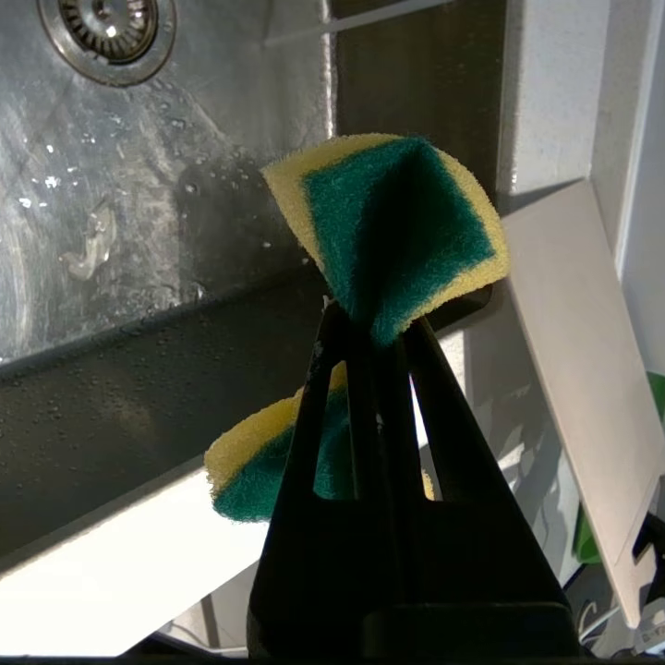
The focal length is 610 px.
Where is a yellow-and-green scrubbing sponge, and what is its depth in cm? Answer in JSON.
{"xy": [390, 213], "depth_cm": 12.0}
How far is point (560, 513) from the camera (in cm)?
88.0
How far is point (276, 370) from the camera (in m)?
0.503
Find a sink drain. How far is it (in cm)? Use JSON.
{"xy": [111, 35], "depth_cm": 48.2}
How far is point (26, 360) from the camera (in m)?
0.489
